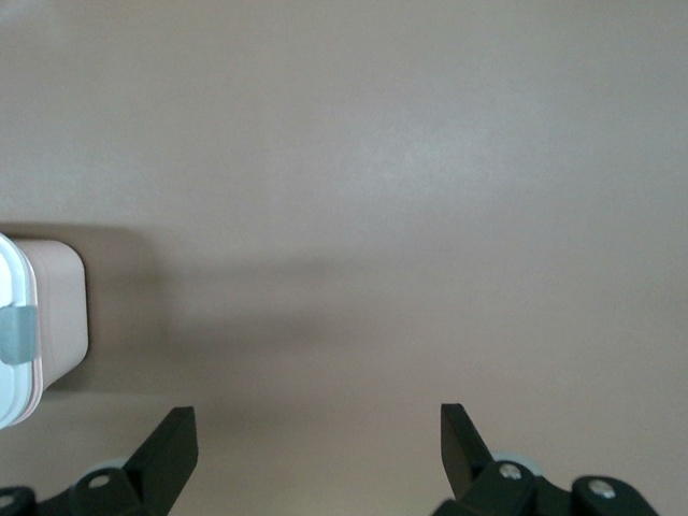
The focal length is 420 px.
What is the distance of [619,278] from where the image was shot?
59.5 centimetres

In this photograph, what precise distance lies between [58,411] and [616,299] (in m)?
0.869

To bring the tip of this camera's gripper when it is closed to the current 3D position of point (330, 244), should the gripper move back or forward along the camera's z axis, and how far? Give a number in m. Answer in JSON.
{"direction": "forward", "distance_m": 0.440}

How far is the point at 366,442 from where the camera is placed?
0.641 metres

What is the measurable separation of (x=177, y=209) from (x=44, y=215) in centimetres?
20.3

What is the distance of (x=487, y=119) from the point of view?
22.58 inches

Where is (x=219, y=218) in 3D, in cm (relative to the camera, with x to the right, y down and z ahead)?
(-18.4, -6.0, 60.4)

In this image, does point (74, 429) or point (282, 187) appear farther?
point (74, 429)

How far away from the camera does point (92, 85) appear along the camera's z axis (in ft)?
1.920

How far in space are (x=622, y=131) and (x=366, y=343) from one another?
467 millimetres

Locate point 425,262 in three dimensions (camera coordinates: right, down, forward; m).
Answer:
(0.113, 0.004, 0.602)

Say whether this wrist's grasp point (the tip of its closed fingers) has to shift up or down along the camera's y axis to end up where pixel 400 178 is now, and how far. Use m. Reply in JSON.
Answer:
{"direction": "up", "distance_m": 0.174}

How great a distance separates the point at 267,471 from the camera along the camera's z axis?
2.143ft

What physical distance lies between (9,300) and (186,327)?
221mm

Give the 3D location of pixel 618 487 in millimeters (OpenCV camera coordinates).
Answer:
(62, 52, 94)

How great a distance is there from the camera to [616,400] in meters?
0.618

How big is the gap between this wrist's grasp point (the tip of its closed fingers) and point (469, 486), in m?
0.067

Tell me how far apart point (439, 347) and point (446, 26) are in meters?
0.451

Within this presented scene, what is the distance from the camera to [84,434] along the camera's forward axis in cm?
65.6

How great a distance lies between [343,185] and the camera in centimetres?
59.2

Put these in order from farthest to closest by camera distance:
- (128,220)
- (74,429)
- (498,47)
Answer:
(74,429) > (128,220) > (498,47)

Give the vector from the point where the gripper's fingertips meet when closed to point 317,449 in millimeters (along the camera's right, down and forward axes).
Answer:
(-34, 237, 482)

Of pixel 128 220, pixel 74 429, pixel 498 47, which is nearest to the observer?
pixel 498 47

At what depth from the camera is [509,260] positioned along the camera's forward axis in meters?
0.597

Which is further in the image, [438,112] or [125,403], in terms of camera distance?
[125,403]

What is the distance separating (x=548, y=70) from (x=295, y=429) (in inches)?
25.04

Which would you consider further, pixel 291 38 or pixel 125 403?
pixel 125 403
